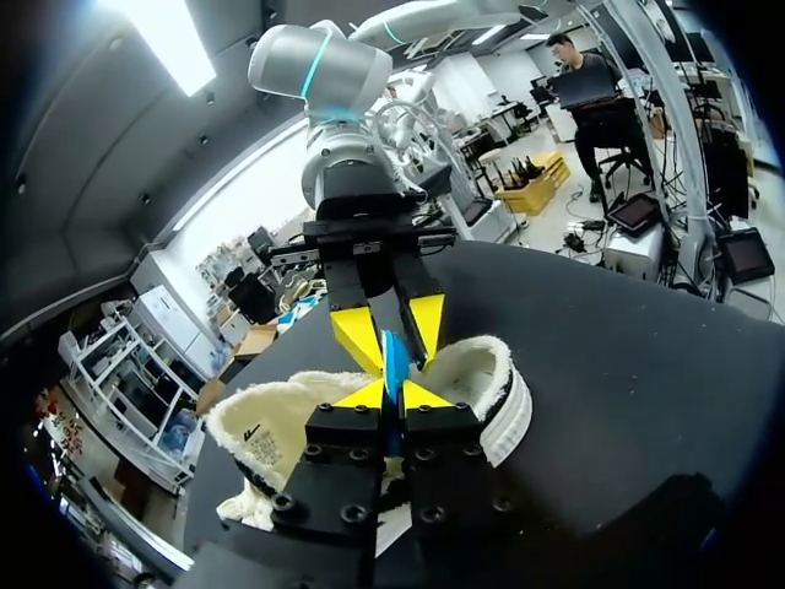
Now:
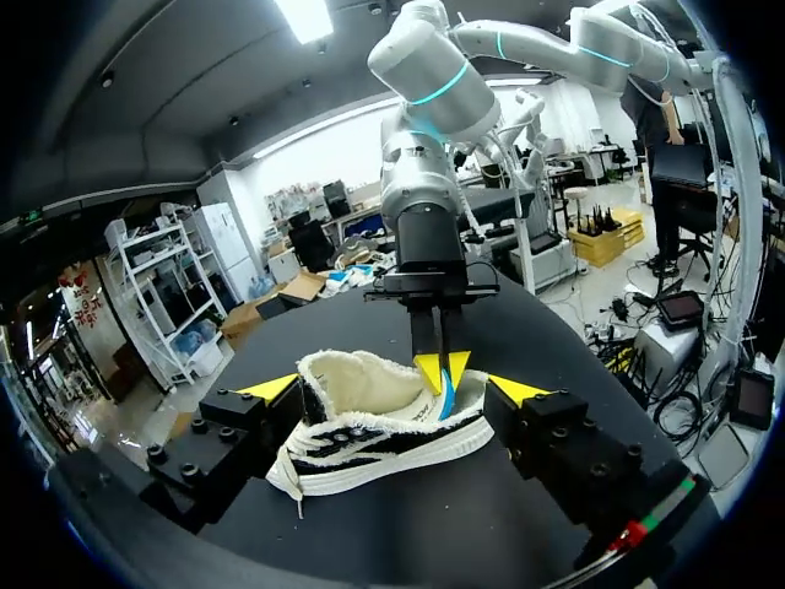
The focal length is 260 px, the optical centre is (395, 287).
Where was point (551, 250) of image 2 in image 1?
[485, 216]
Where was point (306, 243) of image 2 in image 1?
[249, 300]
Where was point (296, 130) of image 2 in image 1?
[205, 191]
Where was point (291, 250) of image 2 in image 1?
[237, 312]
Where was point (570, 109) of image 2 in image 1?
[461, 83]
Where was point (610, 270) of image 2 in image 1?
[549, 213]
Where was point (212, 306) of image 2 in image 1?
[183, 393]
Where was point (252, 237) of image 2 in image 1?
[196, 312]
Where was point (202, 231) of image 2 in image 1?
[148, 320]
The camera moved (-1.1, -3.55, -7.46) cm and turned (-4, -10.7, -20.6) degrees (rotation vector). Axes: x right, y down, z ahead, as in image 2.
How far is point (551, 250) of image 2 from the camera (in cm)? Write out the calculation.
In image 1: (485, 216)
Lens distortion: too large to triangulate
Estimated depth ≈ 151.6 cm
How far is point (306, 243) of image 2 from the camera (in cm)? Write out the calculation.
In image 1: (249, 300)
Lens distortion: too large to triangulate
Estimated depth ≈ 343.9 cm
